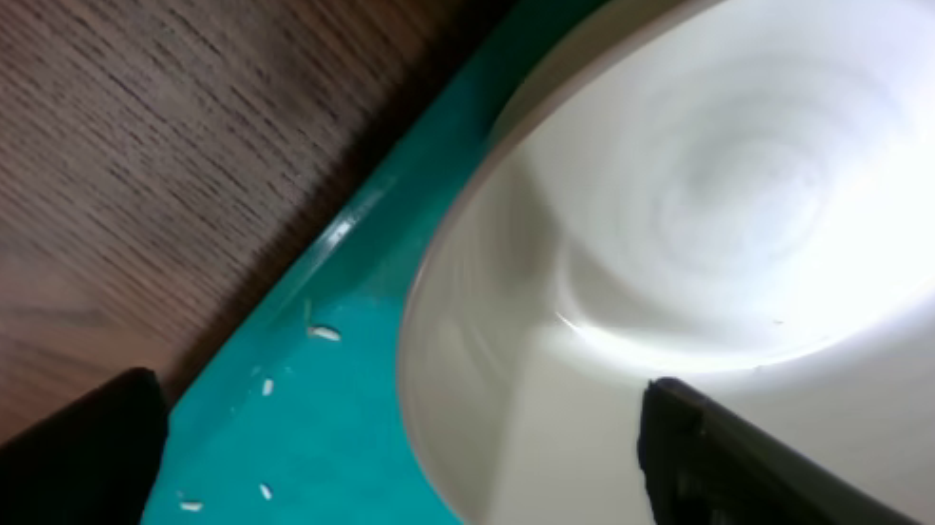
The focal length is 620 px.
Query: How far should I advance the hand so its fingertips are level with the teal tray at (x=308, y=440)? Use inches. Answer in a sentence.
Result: Counting only the direction the gripper points, the teal tray at (x=308, y=440) is ahead of the jaw tips by 1.8 in.
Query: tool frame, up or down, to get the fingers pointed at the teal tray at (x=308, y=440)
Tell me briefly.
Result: It's down in the gripper's frame.
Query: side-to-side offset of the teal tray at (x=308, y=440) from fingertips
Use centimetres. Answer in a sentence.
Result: The off-center distance of the teal tray at (x=308, y=440) from the gripper centerline is 2.5 cm left.
